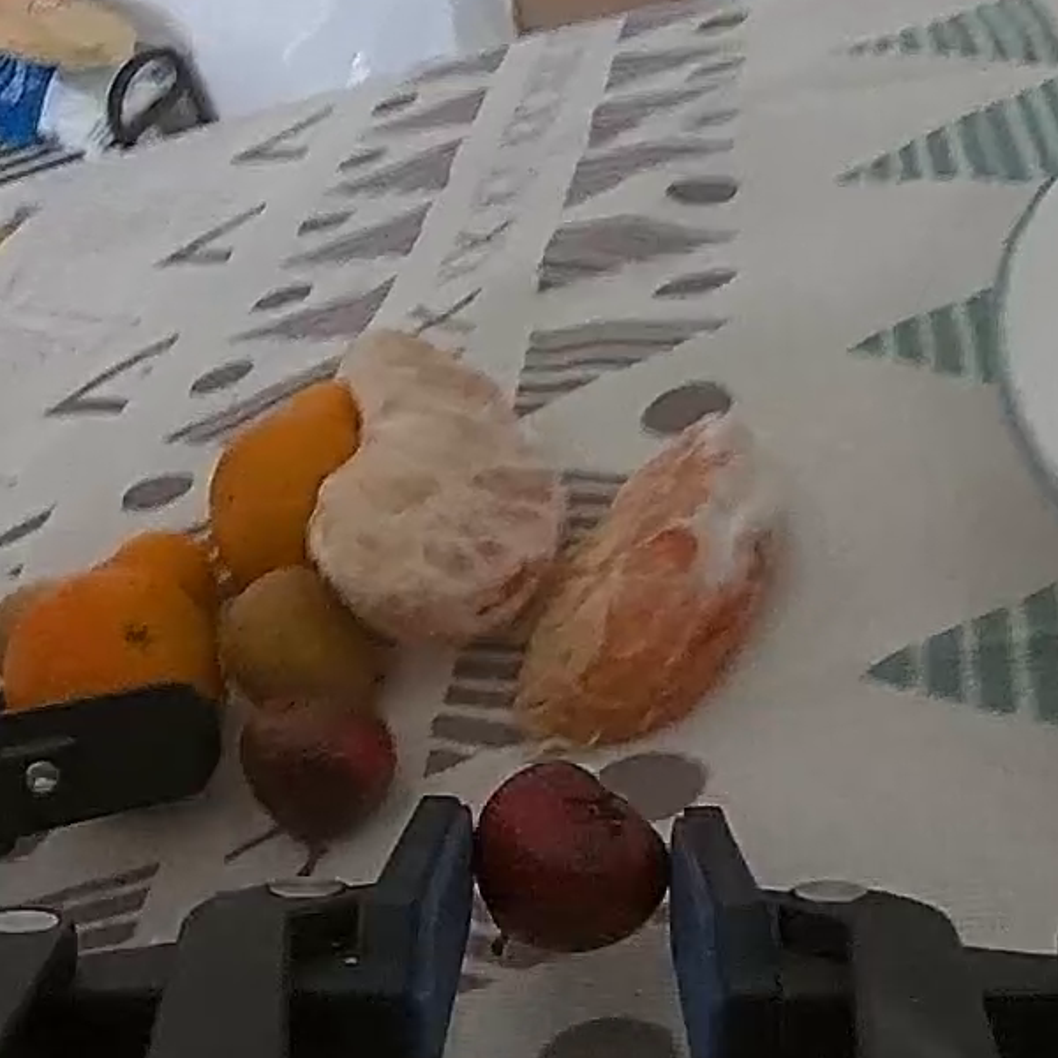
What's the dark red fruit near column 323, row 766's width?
2.4 cm.
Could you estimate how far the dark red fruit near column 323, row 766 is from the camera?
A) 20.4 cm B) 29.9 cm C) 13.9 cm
A) 20.4 cm
